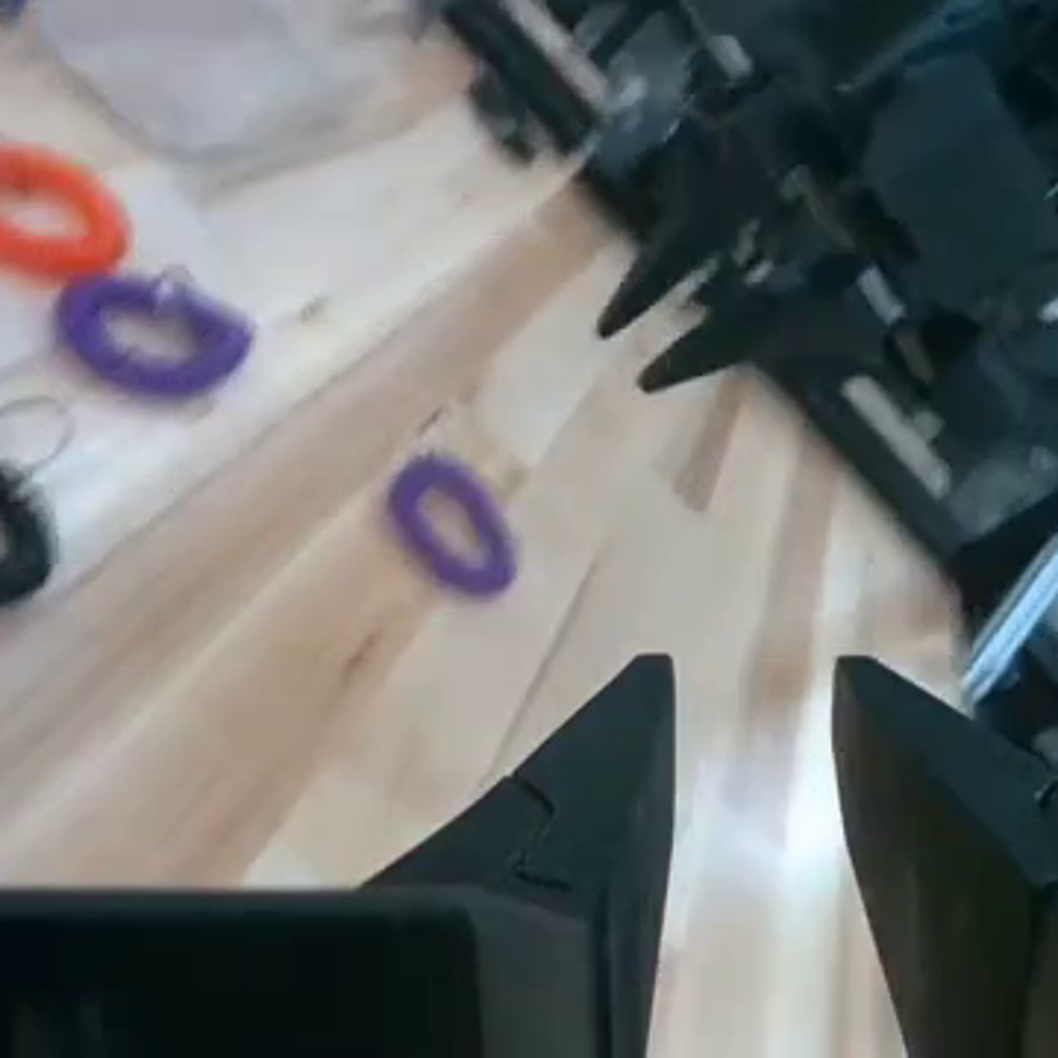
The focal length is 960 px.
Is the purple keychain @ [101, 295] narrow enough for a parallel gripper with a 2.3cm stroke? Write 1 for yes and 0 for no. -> 0
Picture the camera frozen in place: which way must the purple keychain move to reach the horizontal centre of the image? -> Right.
